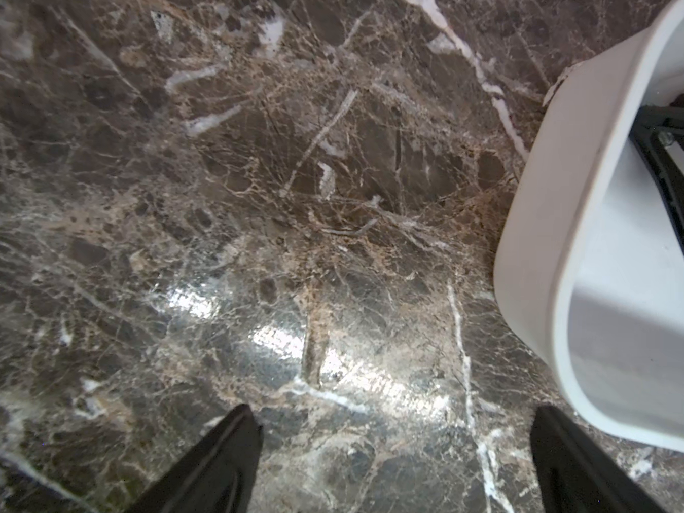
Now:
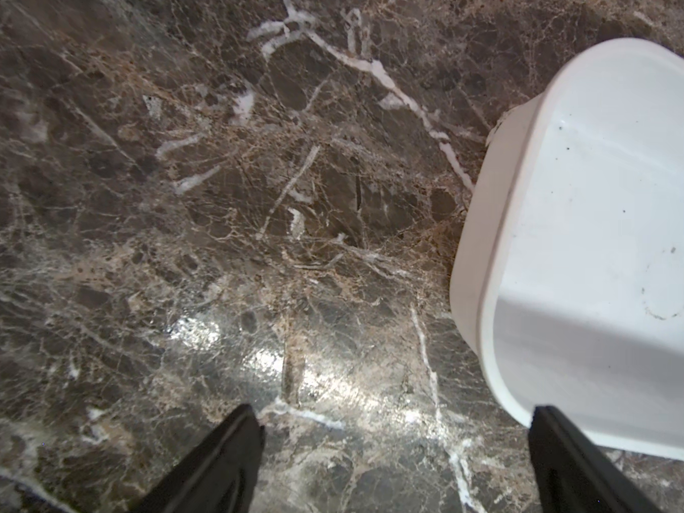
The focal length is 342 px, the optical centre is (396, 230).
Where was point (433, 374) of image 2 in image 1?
[467, 359]
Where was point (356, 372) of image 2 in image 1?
[384, 352]
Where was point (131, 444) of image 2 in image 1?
[131, 421]
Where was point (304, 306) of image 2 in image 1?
[331, 276]
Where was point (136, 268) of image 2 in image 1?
[139, 221]
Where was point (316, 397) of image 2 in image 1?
[339, 378]
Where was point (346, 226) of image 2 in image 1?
[382, 188]
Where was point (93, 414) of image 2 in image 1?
[88, 385]
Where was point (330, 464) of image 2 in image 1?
[350, 450]
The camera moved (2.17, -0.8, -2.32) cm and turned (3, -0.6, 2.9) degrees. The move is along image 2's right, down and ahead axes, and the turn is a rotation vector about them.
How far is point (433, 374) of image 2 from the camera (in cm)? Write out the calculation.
Same point in image 1: (467, 359)
Lens distortion: small, but non-square pixels can throw off triangulation
Estimated depth ≈ 20.5 cm
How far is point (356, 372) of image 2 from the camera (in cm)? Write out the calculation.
Same point in image 1: (384, 352)
Lens distortion: small, but non-square pixels can throw off triangulation
Estimated depth ≈ 19.4 cm
